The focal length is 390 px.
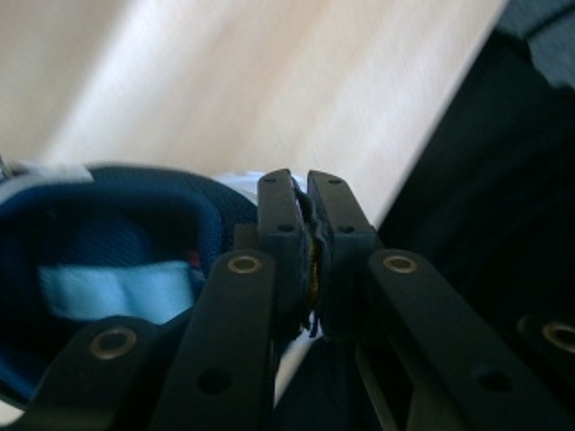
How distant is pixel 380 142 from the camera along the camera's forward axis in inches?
8.21

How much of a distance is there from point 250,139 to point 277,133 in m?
0.014

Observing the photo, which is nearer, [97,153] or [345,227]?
[345,227]

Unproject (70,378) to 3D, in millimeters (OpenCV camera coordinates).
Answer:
(-30, 23, 53)

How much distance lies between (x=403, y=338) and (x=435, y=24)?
0.664ft

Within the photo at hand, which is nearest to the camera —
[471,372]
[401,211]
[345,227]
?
[471,372]

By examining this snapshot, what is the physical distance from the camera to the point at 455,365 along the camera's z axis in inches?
2.15

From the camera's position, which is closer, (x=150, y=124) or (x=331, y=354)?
(x=150, y=124)

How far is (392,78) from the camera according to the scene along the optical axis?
209 millimetres

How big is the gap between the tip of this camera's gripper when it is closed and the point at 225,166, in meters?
0.098

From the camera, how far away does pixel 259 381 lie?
0.171 ft

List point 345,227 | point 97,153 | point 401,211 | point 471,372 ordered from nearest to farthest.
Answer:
point 471,372 < point 345,227 < point 97,153 < point 401,211

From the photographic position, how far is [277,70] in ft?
0.661

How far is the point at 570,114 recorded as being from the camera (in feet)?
0.792

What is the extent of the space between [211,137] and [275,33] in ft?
0.210

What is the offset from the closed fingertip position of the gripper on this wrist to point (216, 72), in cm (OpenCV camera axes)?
(-3.7, -6.8, 9.0)

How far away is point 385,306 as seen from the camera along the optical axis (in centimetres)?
7.0

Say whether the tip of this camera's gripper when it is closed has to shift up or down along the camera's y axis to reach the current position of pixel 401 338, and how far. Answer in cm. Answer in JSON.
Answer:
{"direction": "down", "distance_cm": 2.5}

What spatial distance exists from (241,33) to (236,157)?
0.064 meters

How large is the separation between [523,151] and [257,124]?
164mm

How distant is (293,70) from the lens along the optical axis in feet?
0.664

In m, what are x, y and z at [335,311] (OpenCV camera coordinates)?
(0.011, 0.022, 0.090)

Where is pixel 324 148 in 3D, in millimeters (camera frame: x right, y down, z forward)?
(19, -35, 205)

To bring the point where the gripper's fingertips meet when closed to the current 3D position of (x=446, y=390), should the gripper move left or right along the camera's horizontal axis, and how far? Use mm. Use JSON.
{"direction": "right", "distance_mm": 20}

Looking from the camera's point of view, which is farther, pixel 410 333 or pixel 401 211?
pixel 401 211

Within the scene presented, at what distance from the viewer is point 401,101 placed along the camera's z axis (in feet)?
0.688

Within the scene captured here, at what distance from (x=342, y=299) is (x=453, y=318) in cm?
2.9
